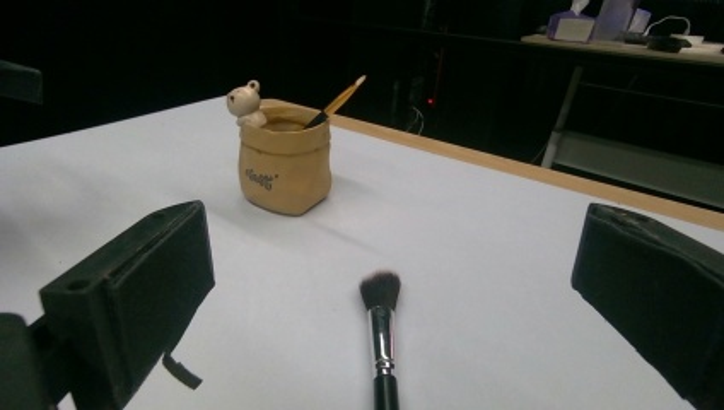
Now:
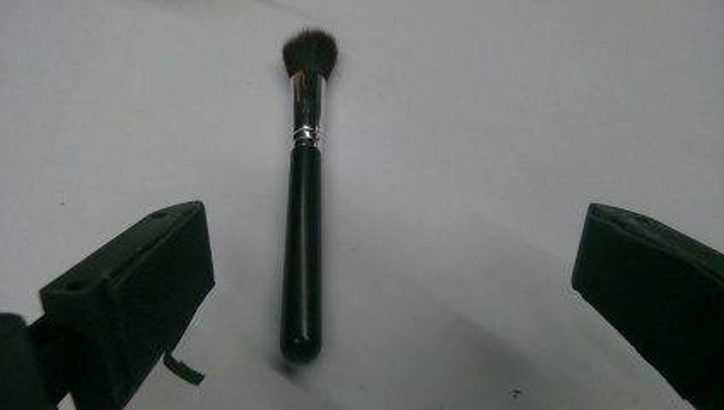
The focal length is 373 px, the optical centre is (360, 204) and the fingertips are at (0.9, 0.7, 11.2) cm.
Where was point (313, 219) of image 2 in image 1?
out of view
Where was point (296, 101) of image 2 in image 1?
[374, 333]
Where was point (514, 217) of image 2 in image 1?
out of view
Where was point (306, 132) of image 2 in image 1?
[385, 362]
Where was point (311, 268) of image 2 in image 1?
out of view
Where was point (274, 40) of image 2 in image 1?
[350, 271]
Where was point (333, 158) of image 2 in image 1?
[405, 381]
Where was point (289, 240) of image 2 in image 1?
out of view
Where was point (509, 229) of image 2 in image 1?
out of view
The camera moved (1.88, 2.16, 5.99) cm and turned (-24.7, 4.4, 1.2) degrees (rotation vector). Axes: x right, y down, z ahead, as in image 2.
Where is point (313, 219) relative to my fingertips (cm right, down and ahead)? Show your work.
Same point in image 1: out of view, so can't triangulate
Estimated depth ≈ 12.1 cm
Right of the camera = (x − centre x) × depth ÷ focal length = (313 − 360) × 12.1 ÷ 373 = -1.5 cm
Down from the camera = (y − centre y) × depth ÷ focal length = (219 − 204) × 12.1 ÷ 373 = 0.5 cm
Offset = (right, down, depth) − fingertips = (-1.5, 0.5, 12.1) − (0.9, 0.7, 11.2) = (-2.4, -0.2, 0.9) cm
Is that point where the fingertips would close? maybe
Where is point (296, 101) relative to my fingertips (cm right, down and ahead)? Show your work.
Same point in image 1: (374, 333)
Lens distortion: small
Without the rotation = (374, 333) rotated by (24.7, -4.4, -1.2) degrees = (346, 167)
Disparity in y = 167 − 101 = 66 px
Pixels from centre = 167 − 204 = -37 px
Depth = (focal length × move down − pixels from centre × move ahead) ÷ disparity = (373 × 2.16 − (-37) × 5.99) ÷ 66 = (805.68 − (-221.63)) ÷ 66 = 1027.31 ÷ 66 = 15.6 cm
Right of the camera = (x − centre x) × depth ÷ focal length = (296 − 360) × 15.6 ÷ 373 = -2.7 cm
Down from the camera = (y − centre y) × depth ÷ focal length = (101 − 204) × 15.6 ÷ 373 = -4.3 cm
Offset = (right, down, depth) − fingertips = (-2.7, -4.3, 15.6) − (0.9, 0.7, 11.2) = (-3.6, -5.0, 4.4) cm
Is that point where the fingertips would close? no
